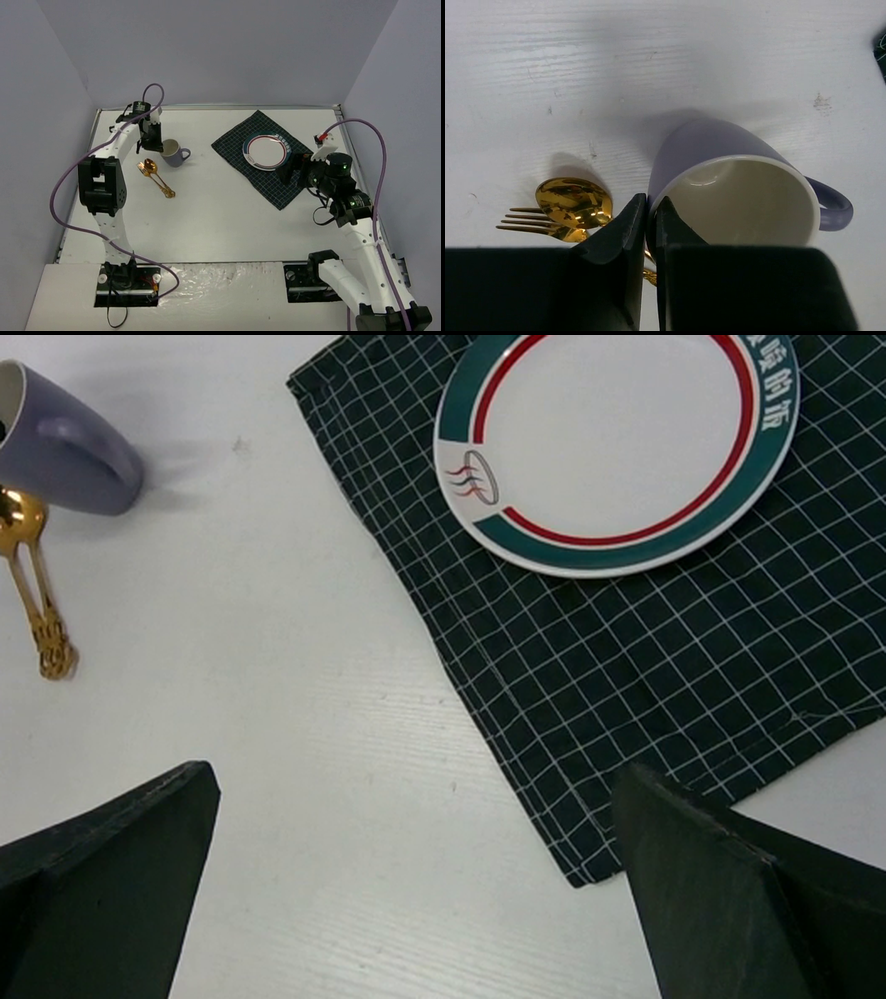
**Question:** What distance along the pointing axis separates the jaws from the cloth at (x=753, y=665)? Use a full sentence.
**Answer:** Ignoring sideways offset, the cloth at (x=753, y=665) is ahead of the fingertips along the gripper's pointing direction by 14.3 cm.

**Question:** sideways offset the cloth at (x=753, y=665) vs gripper
Use a full sentence.
**Answer:** In the left-right direction, the cloth at (x=753, y=665) is displaced from the claw by 17.2 cm right.

